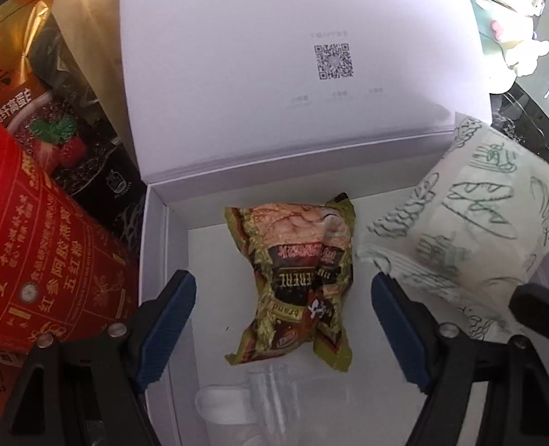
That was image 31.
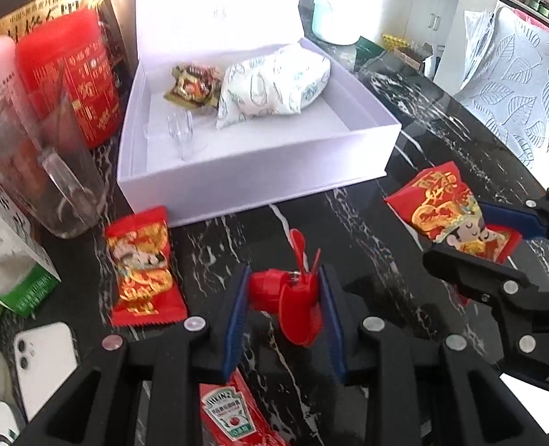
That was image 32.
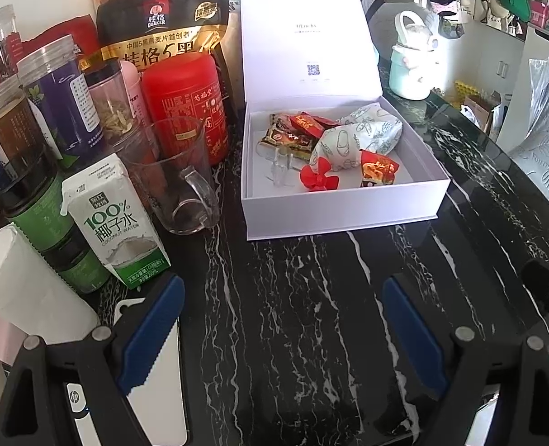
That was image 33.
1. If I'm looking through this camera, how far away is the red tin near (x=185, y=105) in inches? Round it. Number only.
12
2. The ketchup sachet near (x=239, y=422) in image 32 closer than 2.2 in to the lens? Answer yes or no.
no
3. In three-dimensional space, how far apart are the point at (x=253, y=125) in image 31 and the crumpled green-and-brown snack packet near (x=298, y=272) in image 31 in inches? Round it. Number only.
3
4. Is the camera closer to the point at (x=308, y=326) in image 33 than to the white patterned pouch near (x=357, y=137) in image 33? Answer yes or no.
yes
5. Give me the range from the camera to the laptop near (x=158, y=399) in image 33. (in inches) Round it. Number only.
7
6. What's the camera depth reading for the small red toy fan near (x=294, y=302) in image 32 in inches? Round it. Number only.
4
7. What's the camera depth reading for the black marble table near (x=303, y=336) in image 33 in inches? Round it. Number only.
9
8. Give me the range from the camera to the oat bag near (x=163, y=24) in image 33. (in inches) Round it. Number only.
13
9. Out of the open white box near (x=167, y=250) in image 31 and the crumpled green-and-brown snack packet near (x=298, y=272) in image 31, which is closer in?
crumpled green-and-brown snack packet
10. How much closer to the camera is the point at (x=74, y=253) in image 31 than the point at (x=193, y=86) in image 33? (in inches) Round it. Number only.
7
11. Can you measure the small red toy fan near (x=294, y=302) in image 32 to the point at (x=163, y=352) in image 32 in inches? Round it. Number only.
2
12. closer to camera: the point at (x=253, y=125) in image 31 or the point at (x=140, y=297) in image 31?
point at (x=140, y=297) in image 31
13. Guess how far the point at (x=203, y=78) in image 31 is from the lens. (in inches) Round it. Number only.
5
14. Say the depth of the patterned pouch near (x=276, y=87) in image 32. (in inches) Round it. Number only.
9
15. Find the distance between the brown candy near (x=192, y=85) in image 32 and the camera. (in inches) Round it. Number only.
10
